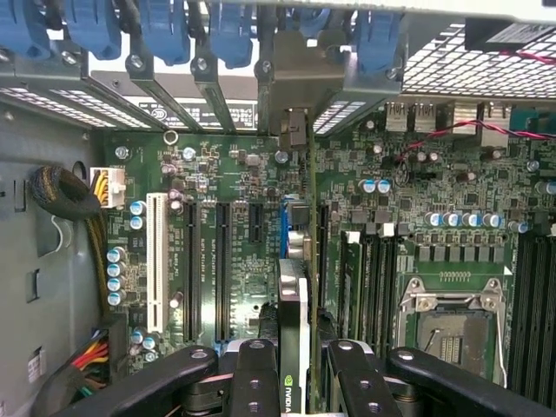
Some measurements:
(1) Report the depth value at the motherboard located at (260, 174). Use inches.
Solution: 8.6 inches.
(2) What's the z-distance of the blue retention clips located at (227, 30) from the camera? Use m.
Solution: 0.094 meters.
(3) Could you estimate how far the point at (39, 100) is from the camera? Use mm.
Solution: 135 millimeters.
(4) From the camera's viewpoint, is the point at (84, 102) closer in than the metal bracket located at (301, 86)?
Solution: Nope.
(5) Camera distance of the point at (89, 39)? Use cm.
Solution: 9.4 centimeters.
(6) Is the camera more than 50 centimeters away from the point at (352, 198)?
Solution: Nope.
